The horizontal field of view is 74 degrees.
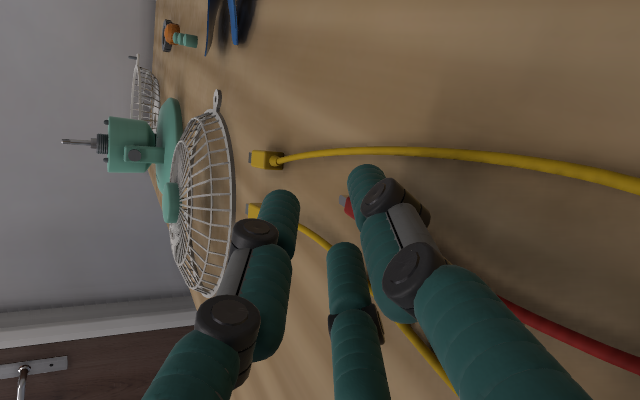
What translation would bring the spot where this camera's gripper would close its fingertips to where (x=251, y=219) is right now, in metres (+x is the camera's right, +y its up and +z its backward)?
(-0.027, 0.005, 0.026)

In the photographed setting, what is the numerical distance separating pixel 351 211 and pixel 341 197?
0.046 feet

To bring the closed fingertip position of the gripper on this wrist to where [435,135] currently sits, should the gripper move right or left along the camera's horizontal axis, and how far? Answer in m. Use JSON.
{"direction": "right", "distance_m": 0.041}

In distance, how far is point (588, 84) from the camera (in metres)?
0.12

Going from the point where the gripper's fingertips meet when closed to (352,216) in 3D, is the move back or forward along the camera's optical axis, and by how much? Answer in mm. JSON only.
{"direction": "forward", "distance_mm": 25}

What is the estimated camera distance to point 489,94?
0.477 ft

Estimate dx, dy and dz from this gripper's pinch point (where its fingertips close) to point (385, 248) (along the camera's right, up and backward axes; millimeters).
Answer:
(12, -1, 59)

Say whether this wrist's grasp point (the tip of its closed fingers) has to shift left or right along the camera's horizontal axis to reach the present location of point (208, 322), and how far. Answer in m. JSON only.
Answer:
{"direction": "left", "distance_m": 0.029}

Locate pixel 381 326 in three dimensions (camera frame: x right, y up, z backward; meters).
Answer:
(0.022, -0.044, -0.148)

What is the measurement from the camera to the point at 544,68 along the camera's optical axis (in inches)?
5.03

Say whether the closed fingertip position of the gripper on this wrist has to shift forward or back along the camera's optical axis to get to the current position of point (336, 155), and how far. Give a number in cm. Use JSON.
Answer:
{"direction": "forward", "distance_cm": 6.3}

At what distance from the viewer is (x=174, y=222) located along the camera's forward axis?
472 millimetres

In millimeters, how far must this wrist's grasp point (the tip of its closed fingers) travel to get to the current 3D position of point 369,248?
53

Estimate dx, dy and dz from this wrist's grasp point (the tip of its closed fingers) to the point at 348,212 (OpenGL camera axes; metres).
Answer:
(0.009, 0.006, -0.028)

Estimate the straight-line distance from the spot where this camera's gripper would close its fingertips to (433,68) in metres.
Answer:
0.08

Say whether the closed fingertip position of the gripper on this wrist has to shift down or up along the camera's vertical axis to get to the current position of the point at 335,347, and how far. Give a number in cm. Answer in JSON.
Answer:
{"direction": "down", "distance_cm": 3.5}

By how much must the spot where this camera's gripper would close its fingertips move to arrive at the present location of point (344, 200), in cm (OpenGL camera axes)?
(0.7, 1.1, -3.5)

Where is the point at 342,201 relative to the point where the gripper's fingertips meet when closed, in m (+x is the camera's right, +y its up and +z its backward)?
(0.006, 0.011, -0.036)
